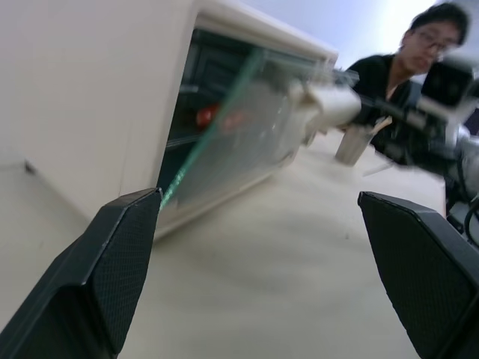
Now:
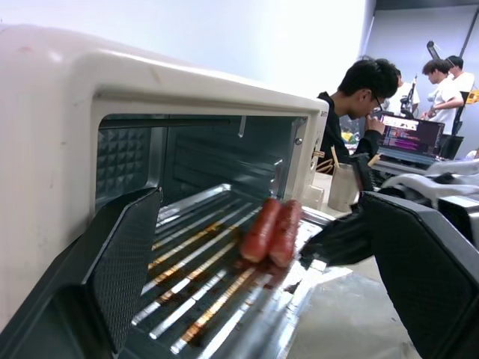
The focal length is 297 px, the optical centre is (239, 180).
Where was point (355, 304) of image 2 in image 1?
[337, 218]
